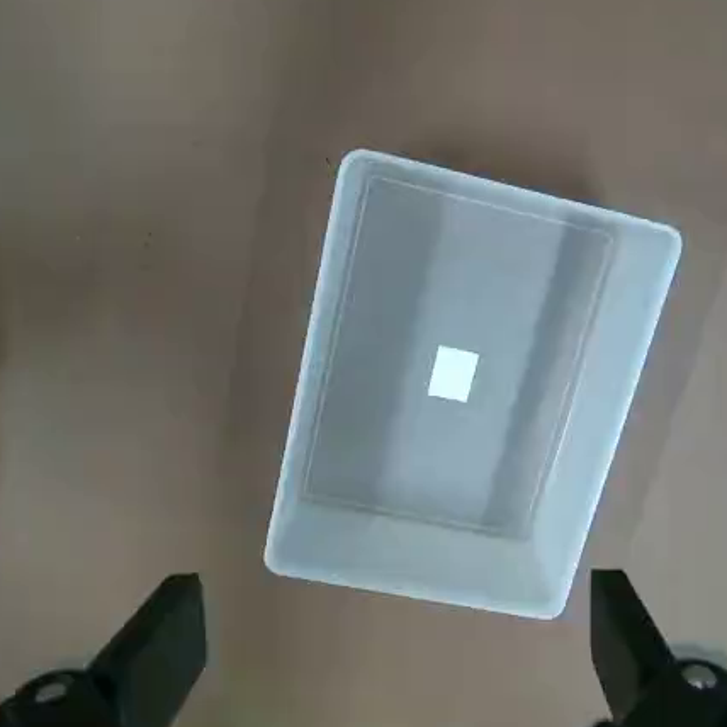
Question: how much do we shift the wrist sideways to center the fingers on the white label
Answer in mm. Return JSON. Count left as positive.
Answer: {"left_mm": -20}

Question: Looking down the gripper's axis, how far ahead of the tips is the white label (mm)? Return JSON.
Answer: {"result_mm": 421}

